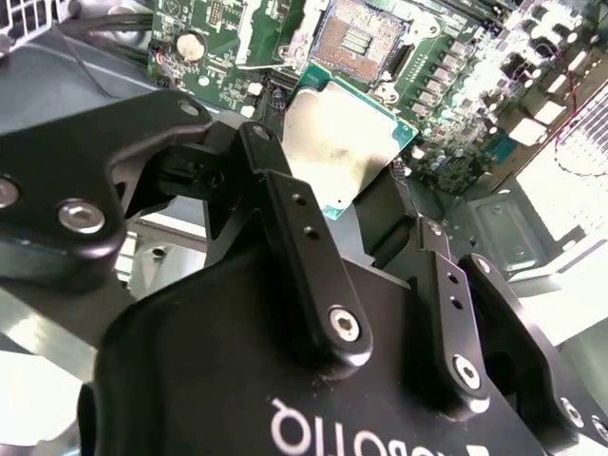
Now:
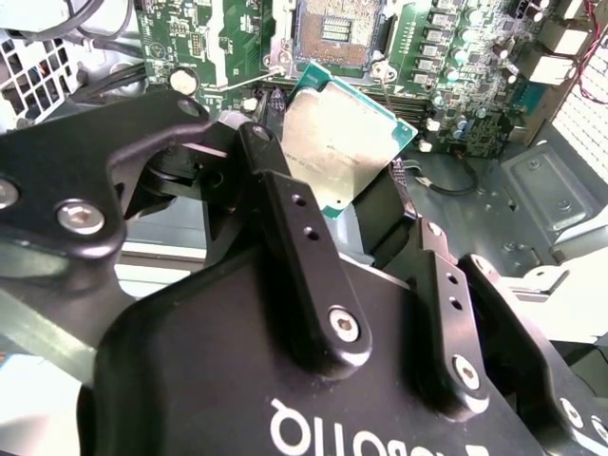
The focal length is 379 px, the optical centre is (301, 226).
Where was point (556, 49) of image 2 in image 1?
[536, 115]
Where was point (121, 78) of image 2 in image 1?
[119, 22]
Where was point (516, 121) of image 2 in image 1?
[485, 167]
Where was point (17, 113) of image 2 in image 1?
[1, 28]
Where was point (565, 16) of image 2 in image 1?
[548, 89]
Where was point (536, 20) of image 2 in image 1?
[526, 86]
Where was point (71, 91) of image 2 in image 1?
[60, 20]
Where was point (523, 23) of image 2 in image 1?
[514, 85]
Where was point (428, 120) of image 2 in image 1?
[415, 147]
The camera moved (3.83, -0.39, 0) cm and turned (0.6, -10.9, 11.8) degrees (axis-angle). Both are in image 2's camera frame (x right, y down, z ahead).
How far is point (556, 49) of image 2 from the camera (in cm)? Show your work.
Match in image 1: (536, 115)
Lens distortion: small
With the camera's turn undone = (536, 115) rotated by (-0.6, 10.9, -11.8) degrees = (615, 43)
Parallax in x = 615 - 556 = 59 px
Pixels from centre = 615 - 301 = 314 px
Depth = (focal length * move right - pixels from centre * move ahead) / parallax = (379 * 3.83 - 314 * 0) / 59 = (1451.57 - 0) / 59 = 1451.57 / 59 = 24.6 cm
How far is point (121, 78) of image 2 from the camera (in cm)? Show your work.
Match in image 1: (119, 22)
Lens distortion: small
With the camera's turn undone = (119, 22) rotated by (-0.6, 10.9, -11.8) degrees = (168, 73)
Parallax in x = 168 - 121 = 47 px
Pixels from centre = 168 - 301 = -133 px
Depth = (focal length * move right - pixels from centre * move ahead) / parallax = (379 * 3.83 - (-133) * 0) / 47 = (1451.57 - 0) / 47 = 1451.57 / 47 = 30.9 cm
